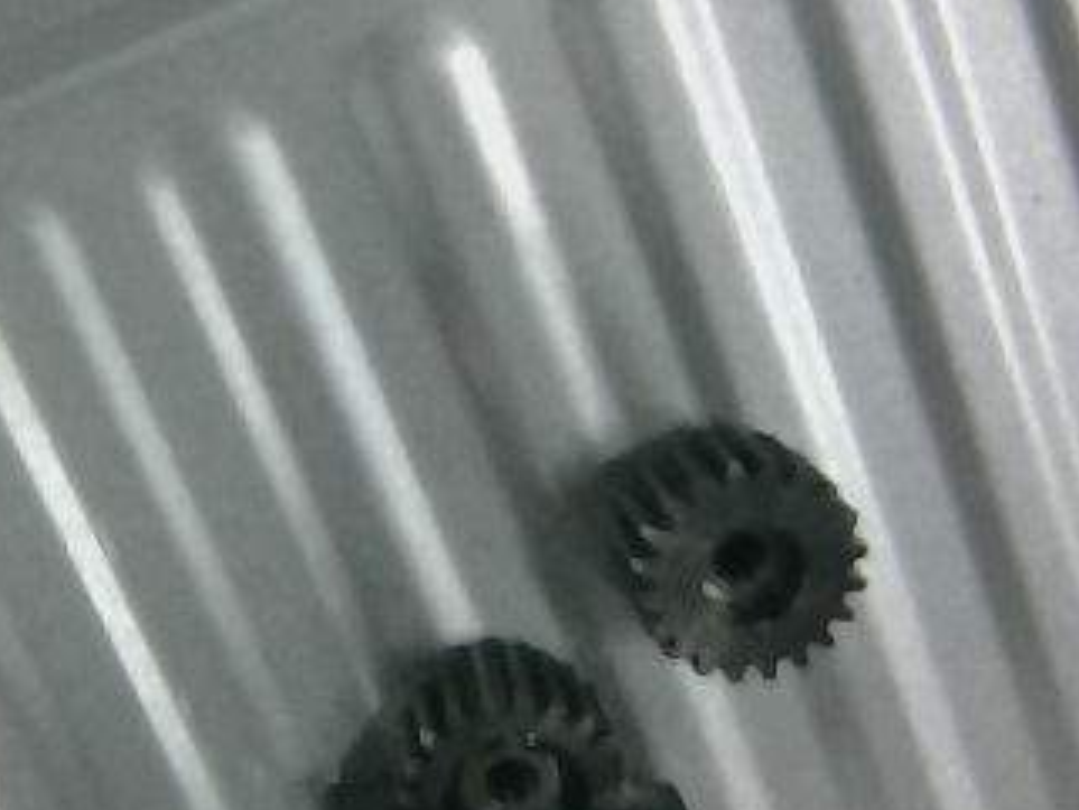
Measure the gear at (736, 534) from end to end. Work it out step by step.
Real span: about 2.3 cm
Endpoints: (706, 427), (775, 669)
Span in the image = sqrt((775 - 706)^2 + (669 - 427)^2) = 252 px
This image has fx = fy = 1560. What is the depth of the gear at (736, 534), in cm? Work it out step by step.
Distance = focal length * real span / span in the image = 1560 * 2.3 / 252 = 14.2 cm
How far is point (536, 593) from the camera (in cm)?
15.4
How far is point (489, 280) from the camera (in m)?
0.147
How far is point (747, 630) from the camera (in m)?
0.143
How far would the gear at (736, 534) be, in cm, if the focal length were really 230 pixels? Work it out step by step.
Distance = focal length * real span / span in the image = 230 * 2.3 / 252 = 2.1 cm
